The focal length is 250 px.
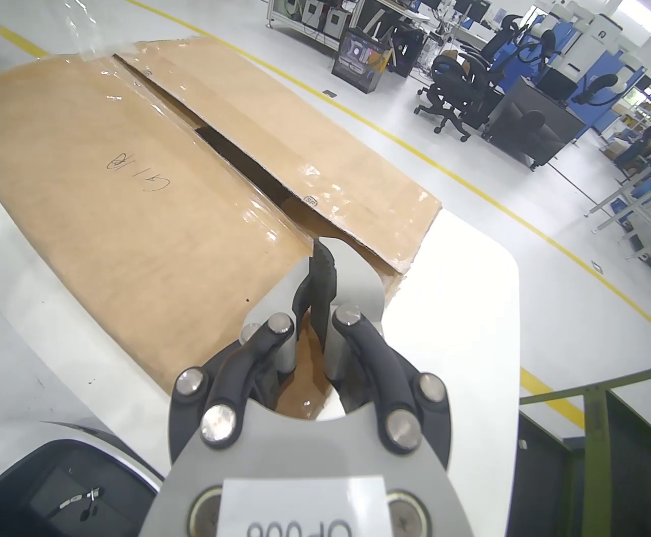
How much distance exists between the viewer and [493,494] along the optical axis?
249mm

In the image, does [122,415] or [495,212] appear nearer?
[122,415]

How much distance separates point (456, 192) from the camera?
1883 millimetres

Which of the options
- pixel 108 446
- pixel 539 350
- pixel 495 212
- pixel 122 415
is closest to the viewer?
pixel 122 415

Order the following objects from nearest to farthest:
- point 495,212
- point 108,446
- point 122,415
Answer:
point 122,415
point 108,446
point 495,212

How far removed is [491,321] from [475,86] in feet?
9.76

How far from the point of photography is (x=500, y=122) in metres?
2.65

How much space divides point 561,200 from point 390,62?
9.171 feet

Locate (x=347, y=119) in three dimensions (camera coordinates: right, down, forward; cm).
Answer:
(29.5, -123.0, 202.8)

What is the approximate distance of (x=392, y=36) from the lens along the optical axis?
3.02 meters

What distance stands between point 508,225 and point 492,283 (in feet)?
6.32

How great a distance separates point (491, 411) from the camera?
30.3 cm

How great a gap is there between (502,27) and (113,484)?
441.7 centimetres

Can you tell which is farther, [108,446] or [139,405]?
[108,446]

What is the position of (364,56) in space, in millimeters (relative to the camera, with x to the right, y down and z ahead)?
(534, -2106, 2340)

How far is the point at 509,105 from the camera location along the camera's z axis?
2.51 meters

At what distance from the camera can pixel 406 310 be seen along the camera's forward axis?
0.35 metres

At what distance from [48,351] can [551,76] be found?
4.19 m

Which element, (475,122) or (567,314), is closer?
(567,314)

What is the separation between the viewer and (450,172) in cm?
205.1

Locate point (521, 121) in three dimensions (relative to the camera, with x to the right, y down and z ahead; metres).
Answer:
(2.365, -1.614, 2.503)

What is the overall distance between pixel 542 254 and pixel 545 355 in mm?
946

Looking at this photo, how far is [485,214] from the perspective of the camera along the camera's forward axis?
6.027 feet
